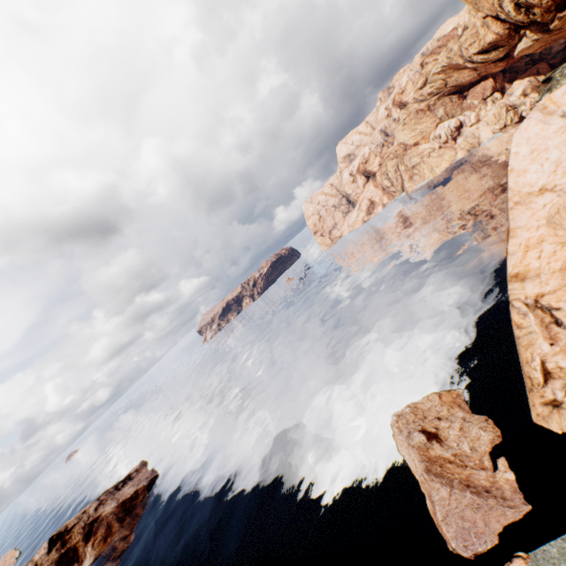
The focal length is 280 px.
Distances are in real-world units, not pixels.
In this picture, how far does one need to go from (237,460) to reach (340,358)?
1032 inches

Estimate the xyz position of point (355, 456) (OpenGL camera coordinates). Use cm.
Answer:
(856, -2038, -3319)

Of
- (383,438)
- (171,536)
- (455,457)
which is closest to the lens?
(455,457)

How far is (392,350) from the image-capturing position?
44250 millimetres

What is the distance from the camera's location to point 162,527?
168 ft

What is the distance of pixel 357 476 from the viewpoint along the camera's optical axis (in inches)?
1220

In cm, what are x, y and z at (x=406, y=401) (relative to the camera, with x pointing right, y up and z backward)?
(1503, -1438, -3447)

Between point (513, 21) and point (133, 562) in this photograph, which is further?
point (513, 21)

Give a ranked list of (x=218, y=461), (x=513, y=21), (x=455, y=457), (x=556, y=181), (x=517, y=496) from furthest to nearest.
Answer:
(x=513, y=21) → (x=218, y=461) → (x=455, y=457) → (x=556, y=181) → (x=517, y=496)

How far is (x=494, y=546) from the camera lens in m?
19.2

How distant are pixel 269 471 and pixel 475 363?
32.2m

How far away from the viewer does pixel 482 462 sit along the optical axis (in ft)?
77.1

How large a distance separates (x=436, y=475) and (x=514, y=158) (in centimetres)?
2747

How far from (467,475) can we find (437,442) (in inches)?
137

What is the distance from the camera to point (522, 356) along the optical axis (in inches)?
972

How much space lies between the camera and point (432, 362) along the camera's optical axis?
36.3m

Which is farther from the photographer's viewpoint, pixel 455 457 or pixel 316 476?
pixel 316 476

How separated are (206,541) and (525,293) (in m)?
50.5

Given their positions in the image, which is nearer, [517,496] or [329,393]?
[517,496]

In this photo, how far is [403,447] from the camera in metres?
28.5

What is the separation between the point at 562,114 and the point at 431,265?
38514 mm

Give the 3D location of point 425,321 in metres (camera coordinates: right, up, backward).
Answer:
(22.17, -5.97, -43.94)

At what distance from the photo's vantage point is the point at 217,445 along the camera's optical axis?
6141 centimetres
